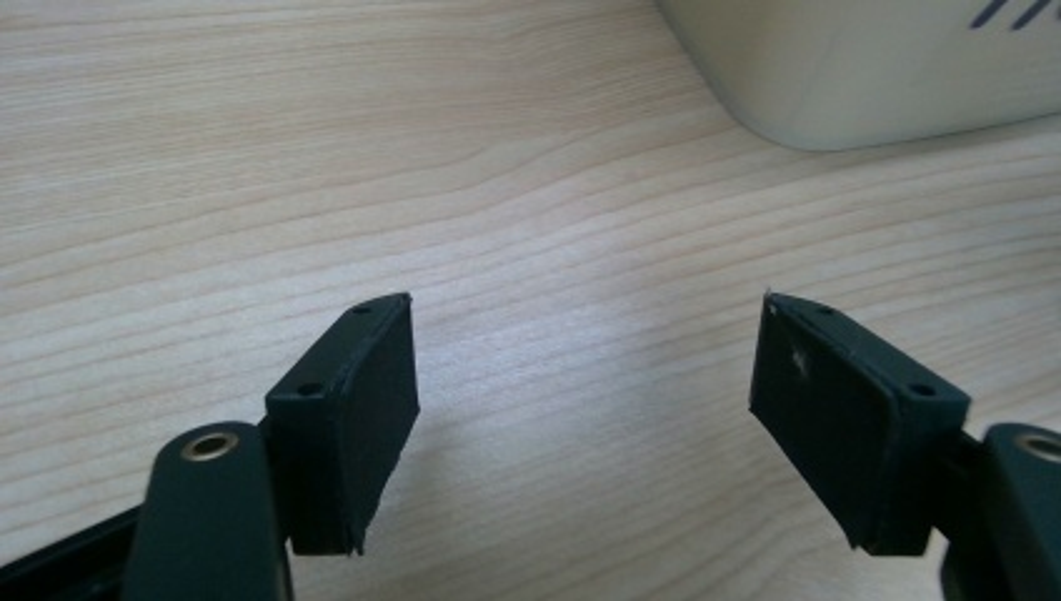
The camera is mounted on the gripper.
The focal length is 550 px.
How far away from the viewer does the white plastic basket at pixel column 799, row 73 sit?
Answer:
5.6 inches
